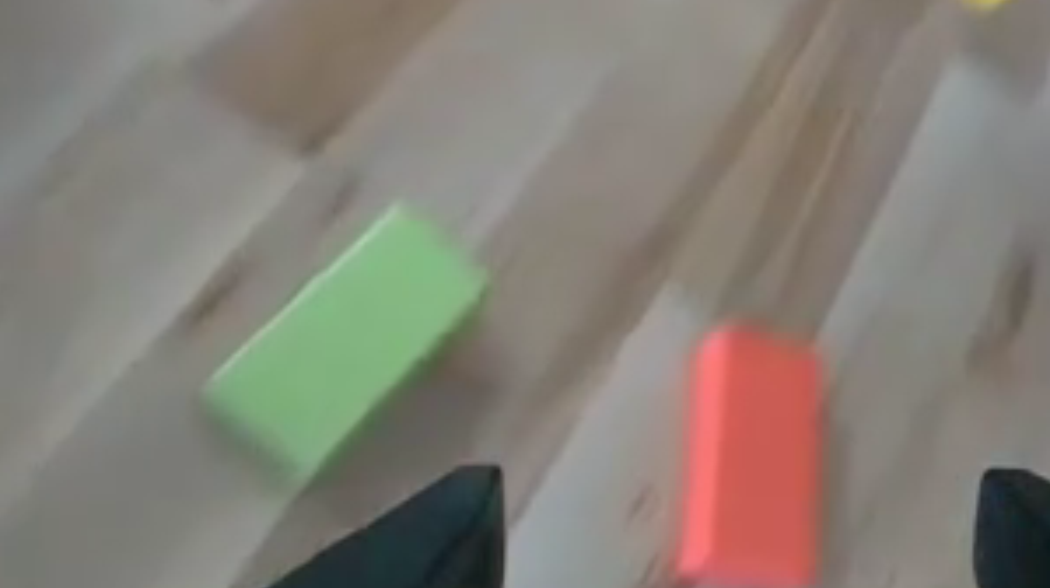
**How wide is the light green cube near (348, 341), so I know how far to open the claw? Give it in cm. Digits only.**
2.9

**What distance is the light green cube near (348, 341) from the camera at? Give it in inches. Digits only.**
9.6

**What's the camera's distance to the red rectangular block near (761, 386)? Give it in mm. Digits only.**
280

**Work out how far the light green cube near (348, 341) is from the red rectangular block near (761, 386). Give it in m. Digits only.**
0.099

